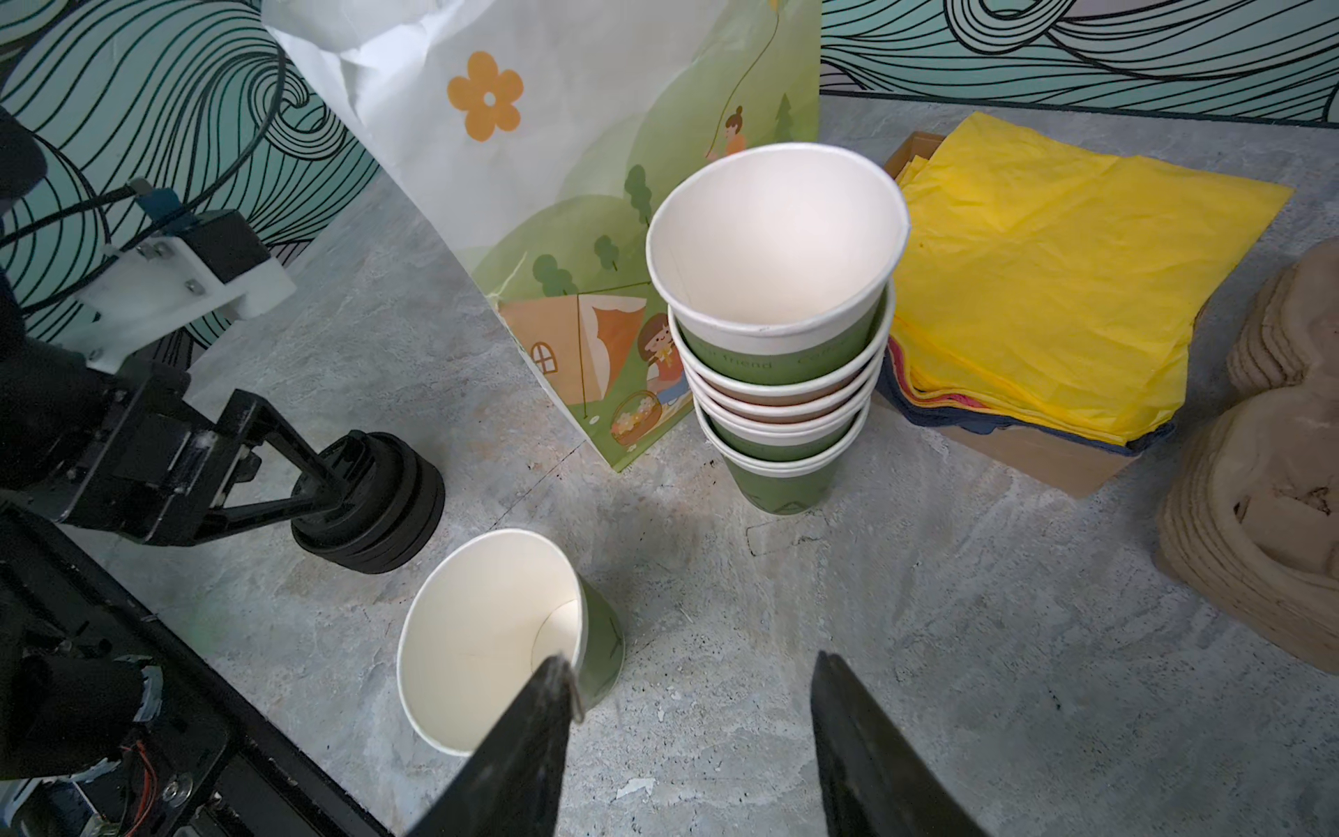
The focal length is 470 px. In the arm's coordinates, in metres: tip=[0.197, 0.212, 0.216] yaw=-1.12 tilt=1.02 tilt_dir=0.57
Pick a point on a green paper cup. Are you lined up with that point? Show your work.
Green paper cup: pixel (504, 608)
Going straight down, the gripper lands at: (750, 707)
Error right in the image ≈ -0.137 m
Error up in the image ≈ 0.045 m
Image right, in the arm's axes = (cos(yaw), sin(yaw)) = (cos(-1.12), sin(-1.12)) = (0.436, -0.900)
Image up, in the arm's axes = (-sin(yaw), cos(yaw)) = (0.900, 0.436)
Move = error right · image right + error up · image up = -0.137 · (0.436, -0.900) + 0.045 · (0.900, 0.436) = (-0.019, 0.143) m
New position = tip + move = (0.197, 0.212) + (-0.019, 0.143) = (0.178, 0.355) m
Distance to move = √((-0.019)² + 0.143²) = 0.144 m
Lined up (within 0.02 m)? 0.144 ≥ 0.02, so no
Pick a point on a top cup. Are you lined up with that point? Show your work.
Top cup: pixel (778, 234)
Going straight down, the gripper lands at: (750, 707)
Error right in the image ≈ 0.034 m
Error up in the image ≈ 0.157 m
Image right, in the arm's axes = (cos(yaw), sin(yaw)) = (cos(-1.12), sin(-1.12)) = (0.436, -0.900)
Image up, in the arm's axes = (-sin(yaw), cos(yaw)) = (0.900, 0.436)
Move = error right · image right + error up · image up = 0.034 · (0.436, -0.900) + 0.157 · (0.900, 0.436) = (0.156, 0.038) m
New position = tip + move = (0.197, 0.212) + (0.156, 0.038) = (0.353, 0.250) m
Distance to move = √(0.156² + 0.038²) = 0.161 m
Lined up (within 0.02 m)? 0.161 ≥ 0.02, so no
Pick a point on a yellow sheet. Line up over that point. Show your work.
Yellow sheet: pixel (1071, 251)
Going straight down, the gripper lands at: (750, 707)
Error right in the image ≈ 0.240 m
Error up in the image ≈ 0.254 m
Image right, in the arm's axes = (cos(yaw), sin(yaw)) = (cos(-1.12), sin(-1.12)) = (0.436, -0.900)
Image up, in the arm's axes = (-sin(yaw), cos(yaw)) = (0.900, 0.436)
Move = error right · image right + error up · image up = 0.240 · (0.436, -0.900) + 0.254 · (0.900, 0.436) = (0.333, -0.105) m
New position = tip + move = (0.197, 0.212) + (0.333, -0.105) = (0.530, 0.107) m
Distance to move = √(0.333² + (-0.105)²) = 0.349 m
Lined up already (within 0.02 m)? 0.349 ≥ 0.02, so no
